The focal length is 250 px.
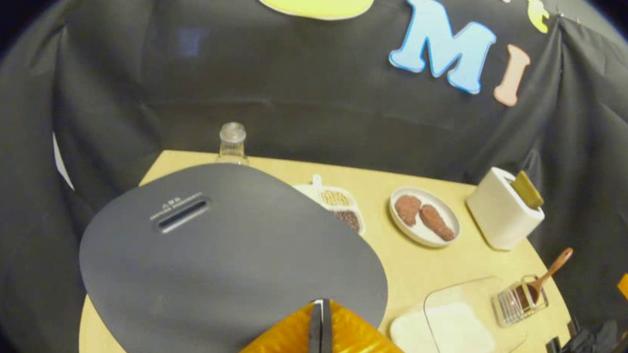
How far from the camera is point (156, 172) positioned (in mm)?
551

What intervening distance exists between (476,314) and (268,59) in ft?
2.655

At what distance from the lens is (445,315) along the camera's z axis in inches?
13.45

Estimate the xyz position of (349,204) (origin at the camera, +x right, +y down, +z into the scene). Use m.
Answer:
(0.084, 0.075, 0.573)

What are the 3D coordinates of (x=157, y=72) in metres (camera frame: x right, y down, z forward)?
(-0.398, -0.315, 0.477)

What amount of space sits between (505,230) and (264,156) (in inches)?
29.19

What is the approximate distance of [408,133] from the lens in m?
0.749

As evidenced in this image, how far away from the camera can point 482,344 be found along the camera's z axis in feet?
0.906

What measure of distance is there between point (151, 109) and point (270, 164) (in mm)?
394

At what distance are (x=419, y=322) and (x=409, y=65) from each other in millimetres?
713

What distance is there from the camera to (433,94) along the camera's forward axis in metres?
0.667

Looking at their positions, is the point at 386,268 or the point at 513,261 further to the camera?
the point at 513,261

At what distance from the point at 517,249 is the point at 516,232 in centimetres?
16.3

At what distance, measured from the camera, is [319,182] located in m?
0.626

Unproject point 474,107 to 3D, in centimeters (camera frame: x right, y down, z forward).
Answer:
(58.0, -30.5, 72.0)

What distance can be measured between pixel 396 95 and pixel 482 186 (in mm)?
423

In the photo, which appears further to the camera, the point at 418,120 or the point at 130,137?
the point at 418,120

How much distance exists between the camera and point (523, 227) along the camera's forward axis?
47.7 cm

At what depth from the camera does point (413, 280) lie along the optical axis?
0.417 meters

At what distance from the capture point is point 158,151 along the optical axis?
2.029 feet
